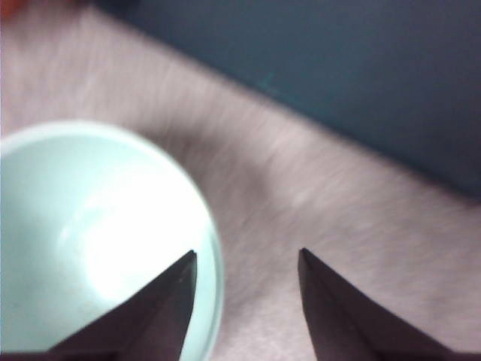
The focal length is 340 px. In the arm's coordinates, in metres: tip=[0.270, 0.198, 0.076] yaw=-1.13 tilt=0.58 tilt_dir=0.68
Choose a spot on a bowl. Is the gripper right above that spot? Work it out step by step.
Bowl: pixel (102, 210)
Spot straight below the gripper: (263, 256)
Offset right in the picture ~ -0.085 m
Offset up in the picture ~ 0.024 m
Picture right, in the arm's axes = (cos(yaw), sin(yaw)) = (cos(-1.13), sin(-1.13)) = (0.427, -0.904)
Picture up, in the arm's axes = (-sin(yaw), cos(yaw)) = (0.904, 0.427)
Move = offset right * picture right + offset up * picture up = -0.085 * (0.427, -0.904) + 0.024 * (0.904, 0.427) = (-0.015, 0.087) m
Target = tip + move = (0.270, 0.198) + (-0.015, 0.087) = (0.255, 0.285) m
Length of the move = sqrt((-0.015)**2 + 0.087**2) = 0.088 m
Lined up (within 0.02 m)? 0.088 >= 0.02, so no
